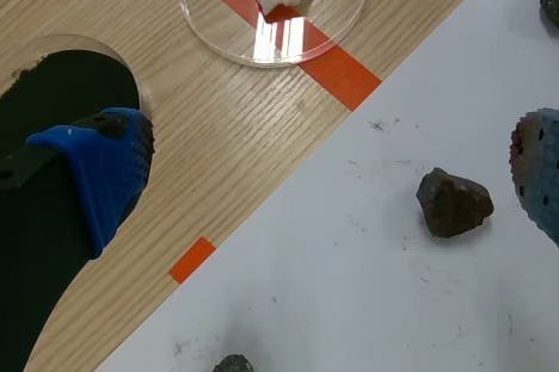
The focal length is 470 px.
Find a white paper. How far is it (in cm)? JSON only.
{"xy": [351, 309], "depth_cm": 17.6}
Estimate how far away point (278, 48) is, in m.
0.22
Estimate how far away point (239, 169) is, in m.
0.20
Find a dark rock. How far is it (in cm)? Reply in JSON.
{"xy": [455, 204], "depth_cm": 16.7}
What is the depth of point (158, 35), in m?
0.23
